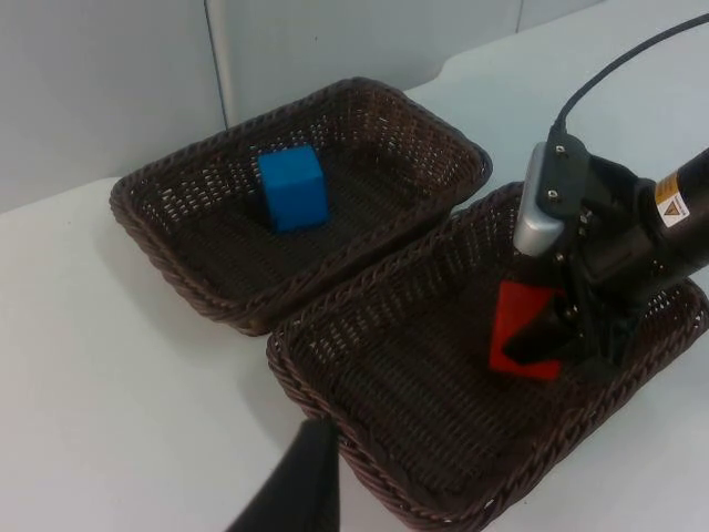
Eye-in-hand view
width of the blue cube @ (294,187)? (Unit: millimetres) Leave out the unit.
Answer:
51
between the blue cube @ (294,187) and the red cube @ (509,314) which is further from camera
Answer:
blue cube
Roughly how far is the red cube @ (509,314) from the blue cube @ (294,187) in the actual scene? (Unit: millimetres) Leave out the unit.
Answer:
208
